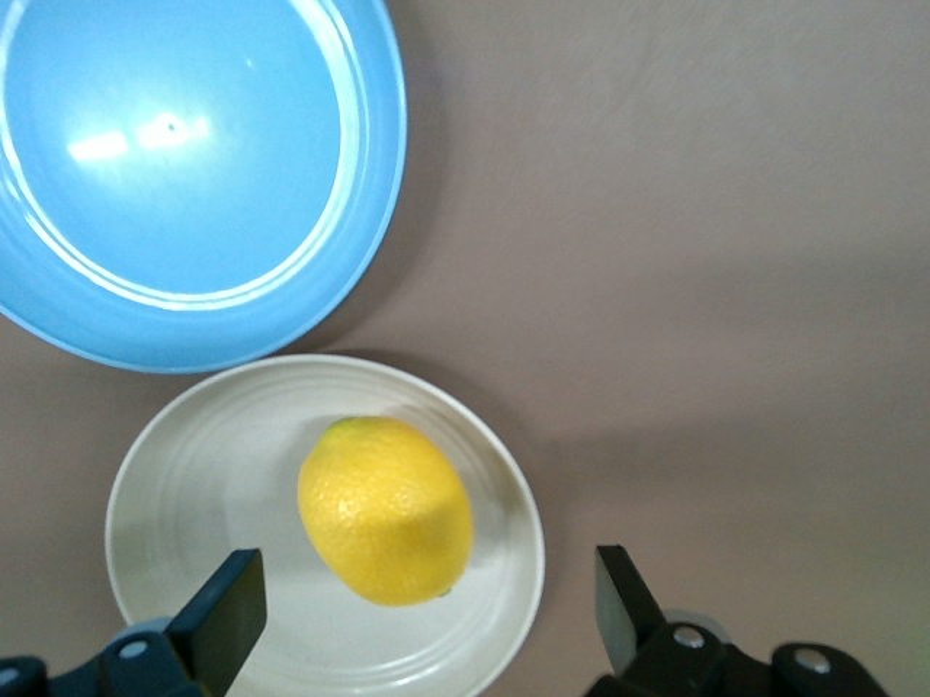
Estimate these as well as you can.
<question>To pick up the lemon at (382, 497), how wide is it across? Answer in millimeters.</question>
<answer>Just about 79 mm.</answer>
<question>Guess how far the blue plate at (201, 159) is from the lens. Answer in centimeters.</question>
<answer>Maybe 22.8 cm.</answer>
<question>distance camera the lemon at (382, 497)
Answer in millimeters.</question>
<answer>Depth: 215 mm.</answer>
